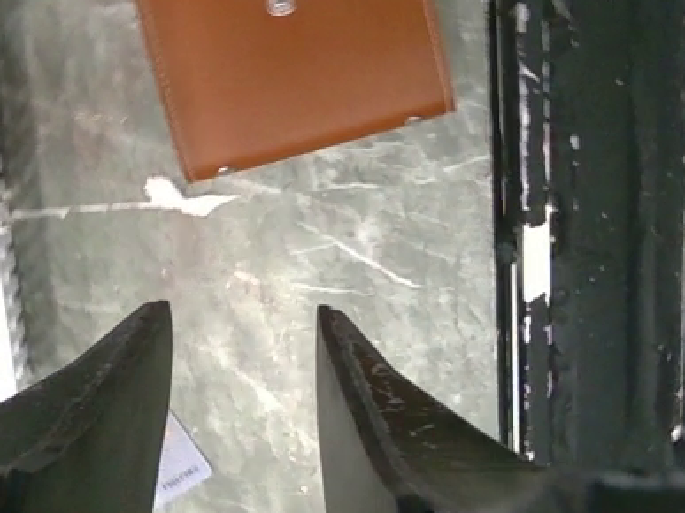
the surface at (574,239) distance from viewpoint: 304 mm
the surface at (338,199) depth from viewpoint: 300 mm
the surface at (248,195) distance to camera: 299 mm
estimated depth of the surface at (158,4): 271 mm
measured distance the surface at (248,195) to the surface at (181,398): 90 mm
the surface at (627,85) range from camera: 292 mm
